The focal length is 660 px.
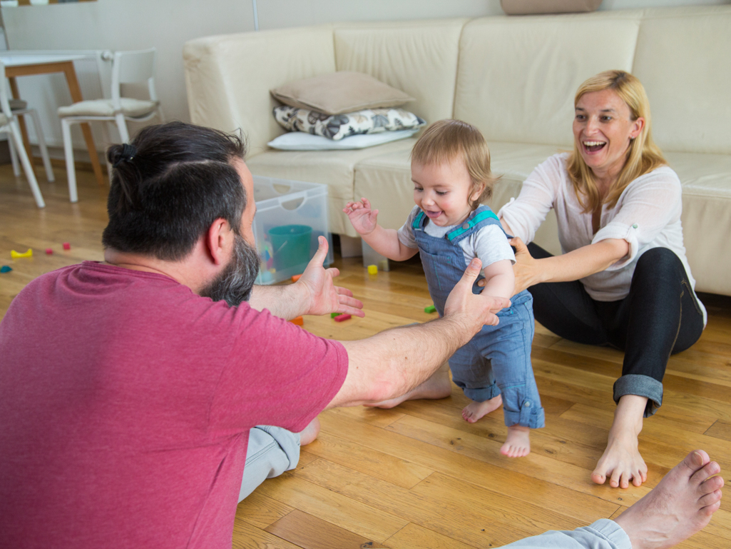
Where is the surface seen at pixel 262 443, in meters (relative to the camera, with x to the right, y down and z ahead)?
(-0.21, 0.35, 1.37)

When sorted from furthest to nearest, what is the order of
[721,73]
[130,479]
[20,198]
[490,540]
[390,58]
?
[20,198] > [390,58] > [721,73] > [490,540] > [130,479]

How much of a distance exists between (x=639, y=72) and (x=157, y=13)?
10.6ft

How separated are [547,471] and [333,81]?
2.08m

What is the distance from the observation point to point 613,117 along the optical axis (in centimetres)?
163

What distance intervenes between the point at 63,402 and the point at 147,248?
0.23 metres

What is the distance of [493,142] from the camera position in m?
2.74

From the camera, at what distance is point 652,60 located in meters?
2.37

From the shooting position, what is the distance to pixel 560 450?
1470mm

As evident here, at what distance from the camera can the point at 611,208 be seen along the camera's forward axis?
66.6 inches

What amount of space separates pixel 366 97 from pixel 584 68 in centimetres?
91

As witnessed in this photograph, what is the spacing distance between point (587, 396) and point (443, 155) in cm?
75

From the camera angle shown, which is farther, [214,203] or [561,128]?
[561,128]

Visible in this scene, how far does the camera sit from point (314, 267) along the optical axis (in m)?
1.43

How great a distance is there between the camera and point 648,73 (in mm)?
2381

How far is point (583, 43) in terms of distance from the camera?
8.20 feet

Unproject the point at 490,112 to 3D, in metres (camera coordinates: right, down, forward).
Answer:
(0.52, -0.68, 2.78)

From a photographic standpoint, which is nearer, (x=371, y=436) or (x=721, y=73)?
(x=371, y=436)

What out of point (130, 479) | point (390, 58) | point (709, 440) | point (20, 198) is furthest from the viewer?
point (20, 198)

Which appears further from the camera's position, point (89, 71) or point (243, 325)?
point (89, 71)

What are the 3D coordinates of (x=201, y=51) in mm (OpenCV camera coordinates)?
(-692, -938, 2800)

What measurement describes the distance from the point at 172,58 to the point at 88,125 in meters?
0.76

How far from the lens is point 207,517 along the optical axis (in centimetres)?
83
